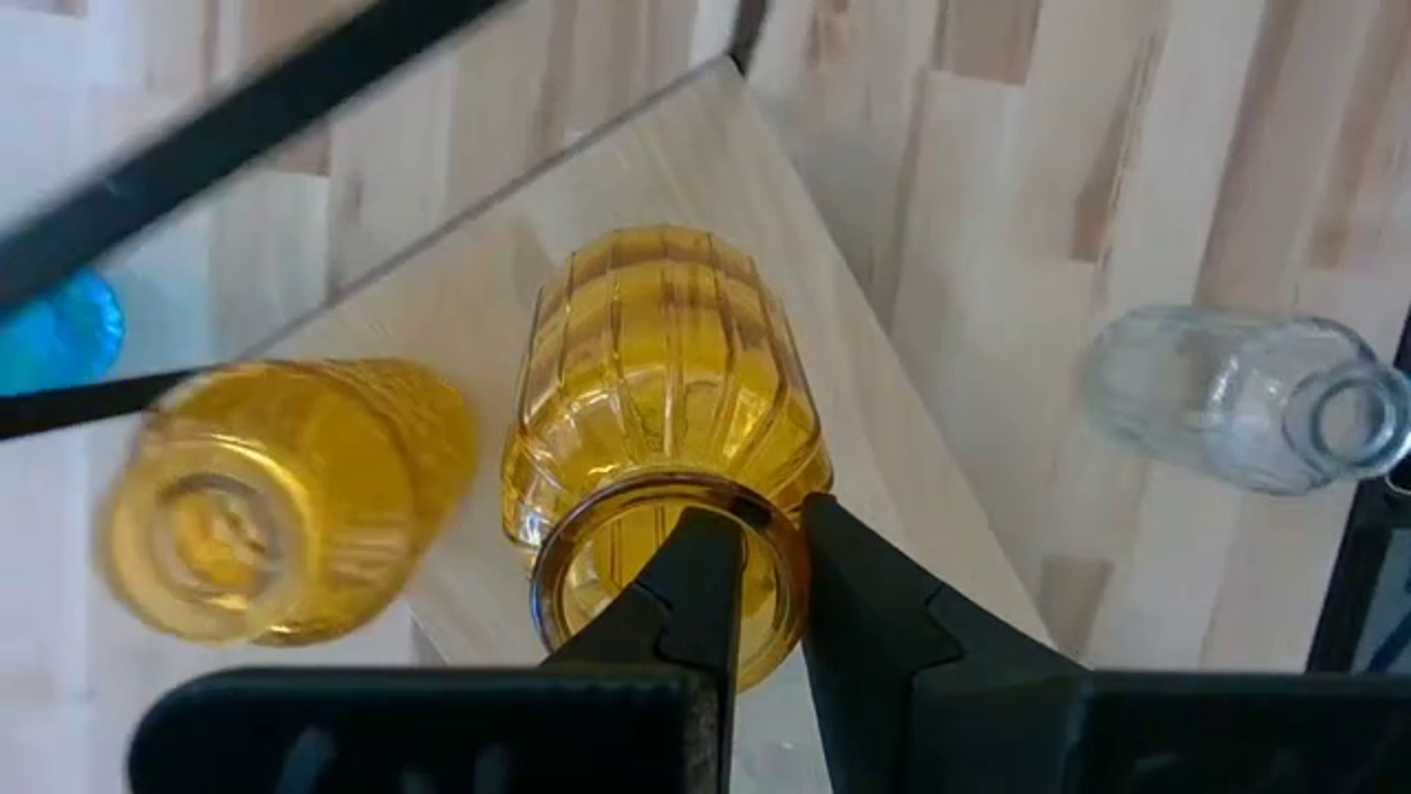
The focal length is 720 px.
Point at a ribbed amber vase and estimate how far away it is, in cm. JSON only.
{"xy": [660, 431], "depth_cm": 10.2}
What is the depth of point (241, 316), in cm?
28.2
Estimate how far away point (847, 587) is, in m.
0.077
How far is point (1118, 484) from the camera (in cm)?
30.9
